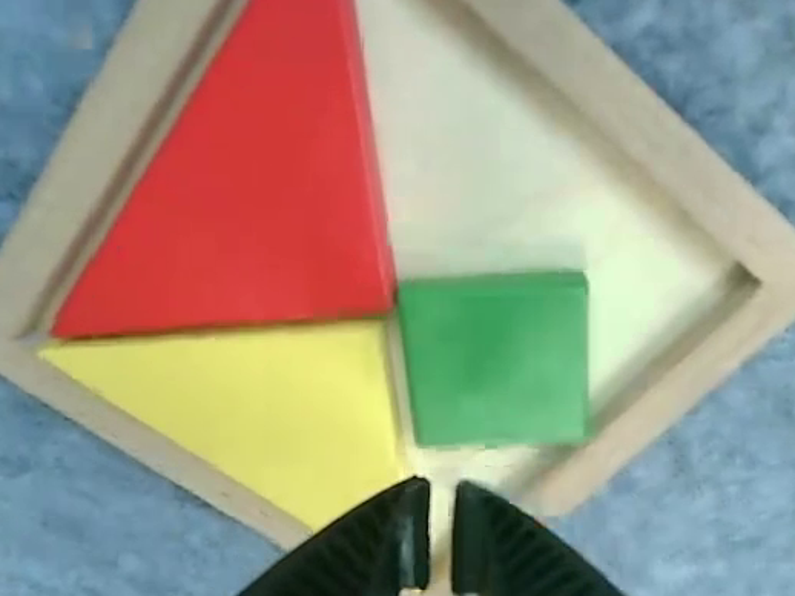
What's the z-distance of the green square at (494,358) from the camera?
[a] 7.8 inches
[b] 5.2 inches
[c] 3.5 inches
b

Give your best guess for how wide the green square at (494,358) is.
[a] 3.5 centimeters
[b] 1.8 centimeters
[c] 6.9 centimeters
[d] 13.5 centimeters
a

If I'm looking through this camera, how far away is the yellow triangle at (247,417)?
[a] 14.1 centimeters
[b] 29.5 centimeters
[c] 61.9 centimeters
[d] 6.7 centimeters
a

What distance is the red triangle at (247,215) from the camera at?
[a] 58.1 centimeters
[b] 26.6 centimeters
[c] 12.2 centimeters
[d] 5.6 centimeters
c

